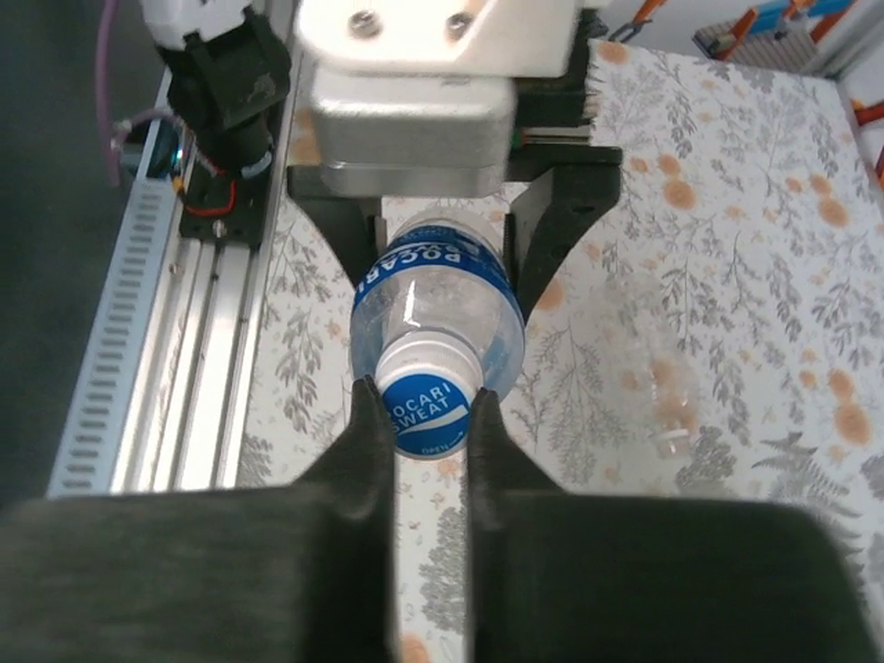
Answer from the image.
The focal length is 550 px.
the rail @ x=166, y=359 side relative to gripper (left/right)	Left.
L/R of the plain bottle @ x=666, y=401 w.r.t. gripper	Right.
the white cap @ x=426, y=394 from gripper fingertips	8 mm.
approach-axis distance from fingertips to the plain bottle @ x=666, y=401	196 mm.
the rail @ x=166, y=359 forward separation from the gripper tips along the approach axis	183 mm.
